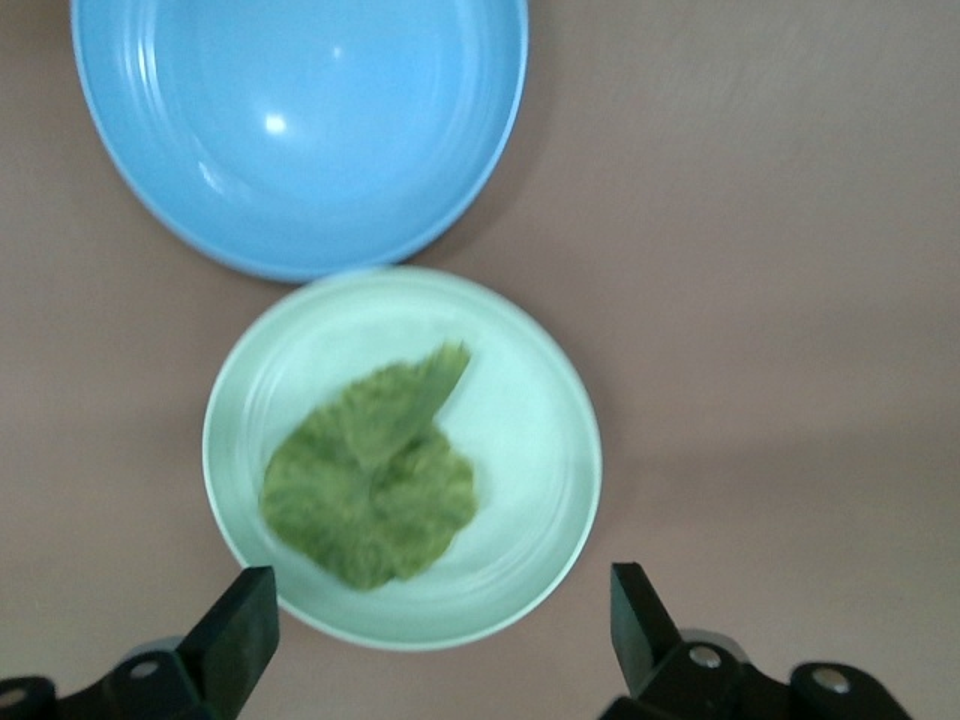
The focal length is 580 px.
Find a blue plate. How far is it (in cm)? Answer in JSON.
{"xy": [299, 122], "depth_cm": 27.4}
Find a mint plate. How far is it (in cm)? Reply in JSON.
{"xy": [525, 450], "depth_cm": 29.4}
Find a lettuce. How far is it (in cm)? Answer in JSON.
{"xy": [374, 480], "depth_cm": 29.3}
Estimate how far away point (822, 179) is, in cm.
27.3
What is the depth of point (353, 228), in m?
0.28
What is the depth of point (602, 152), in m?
0.28
